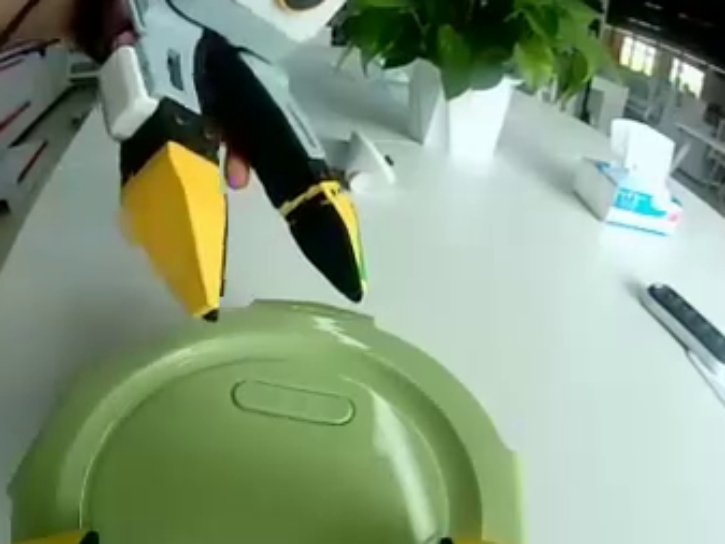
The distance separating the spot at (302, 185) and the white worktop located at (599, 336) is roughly 27 centimetres.
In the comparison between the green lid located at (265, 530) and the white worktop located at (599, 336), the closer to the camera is the green lid.
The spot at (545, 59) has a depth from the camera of 45 centimetres.
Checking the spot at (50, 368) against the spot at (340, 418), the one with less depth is the spot at (340, 418).
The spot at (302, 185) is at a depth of 20 centimetres.
